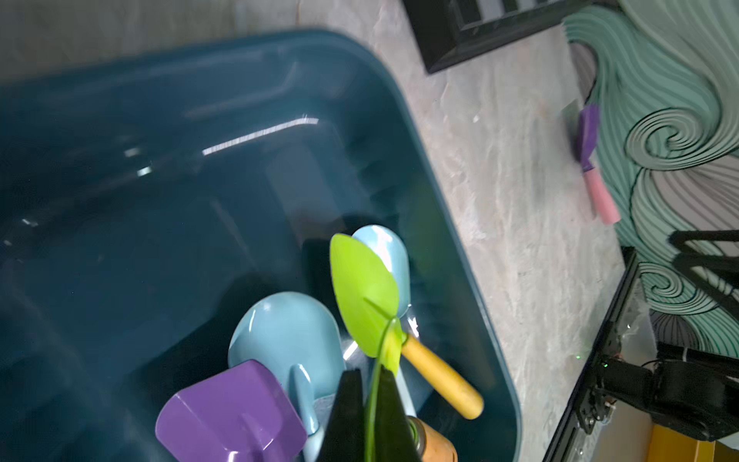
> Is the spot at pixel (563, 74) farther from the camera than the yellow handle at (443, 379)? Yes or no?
yes
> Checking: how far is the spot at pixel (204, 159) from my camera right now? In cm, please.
16.6 cm
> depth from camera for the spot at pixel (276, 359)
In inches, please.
7.2 in
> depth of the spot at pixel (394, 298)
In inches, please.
8.2 in
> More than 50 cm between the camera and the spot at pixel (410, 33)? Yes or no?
no
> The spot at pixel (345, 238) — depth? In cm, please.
19.9 cm
